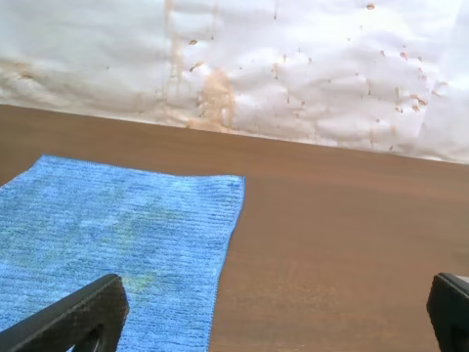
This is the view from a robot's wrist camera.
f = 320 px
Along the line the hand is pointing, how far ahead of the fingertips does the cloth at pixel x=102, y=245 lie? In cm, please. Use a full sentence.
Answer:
The along-axis distance from the fingertips to the cloth at pixel x=102, y=245 works out to 17.9 centimetres.
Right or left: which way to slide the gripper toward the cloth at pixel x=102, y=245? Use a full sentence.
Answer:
For alignment with the cloth at pixel x=102, y=245, the direction of travel is left.
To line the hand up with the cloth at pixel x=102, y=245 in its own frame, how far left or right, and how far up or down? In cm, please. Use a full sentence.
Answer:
Move the gripper 18.7 centimetres to the left and 13.6 centimetres down.
